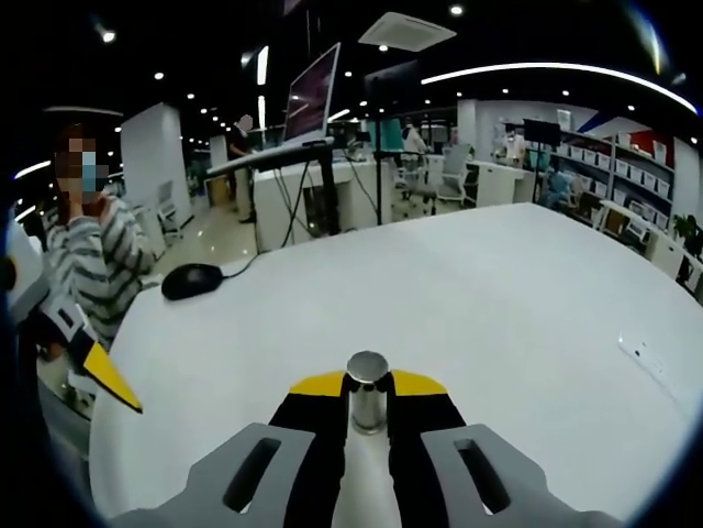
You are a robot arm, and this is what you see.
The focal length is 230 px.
Prompt: So how far away from us is point column 356, row 318 in this picture (millimetres)? Format: JSON
Response: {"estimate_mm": 228}

Prompt: What's the depth to point column 271, row 189 (millimetres)? Format: JSON
Response: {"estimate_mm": 1628}

Prompt: Tell me how far it is between point column 380, row 268 and point column 356, row 318. Answer in millimetres. Format: JSON
Response: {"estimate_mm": 102}

Prompt: Depth estimate for point column 277, row 296, please. Answer in millimetres. Format: JSON
Response: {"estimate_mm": 264}

